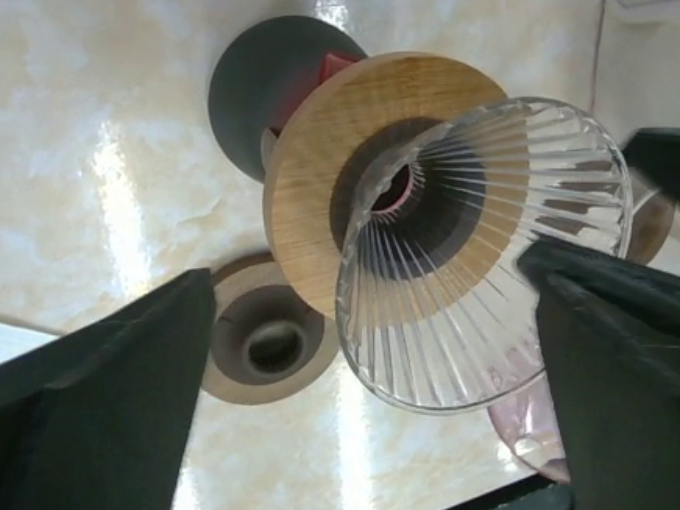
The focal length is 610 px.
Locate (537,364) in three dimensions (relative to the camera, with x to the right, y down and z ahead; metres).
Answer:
(0.060, 0.033, 0.183)

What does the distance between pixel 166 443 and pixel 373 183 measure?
9.1 cm

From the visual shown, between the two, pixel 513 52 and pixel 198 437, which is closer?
pixel 513 52

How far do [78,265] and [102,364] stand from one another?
0.254m

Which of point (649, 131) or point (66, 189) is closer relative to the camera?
point (649, 131)

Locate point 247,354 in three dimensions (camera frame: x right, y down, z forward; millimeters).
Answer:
(-54, 58, 365)

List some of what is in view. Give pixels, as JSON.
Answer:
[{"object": "ribbed glass cone", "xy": [485, 259]}]

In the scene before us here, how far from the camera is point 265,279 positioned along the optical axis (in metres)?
0.355

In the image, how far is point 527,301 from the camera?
7.81 inches

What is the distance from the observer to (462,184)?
0.691 feet

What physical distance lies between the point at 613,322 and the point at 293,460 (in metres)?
0.370

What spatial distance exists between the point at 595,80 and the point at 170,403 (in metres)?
0.368

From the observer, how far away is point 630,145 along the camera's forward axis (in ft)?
0.565

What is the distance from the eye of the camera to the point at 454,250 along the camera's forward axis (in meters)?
0.214

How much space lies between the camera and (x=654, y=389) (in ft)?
0.281

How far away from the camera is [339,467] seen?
463 millimetres

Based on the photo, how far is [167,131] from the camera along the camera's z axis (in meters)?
0.312

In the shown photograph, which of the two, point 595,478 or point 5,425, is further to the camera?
point 595,478
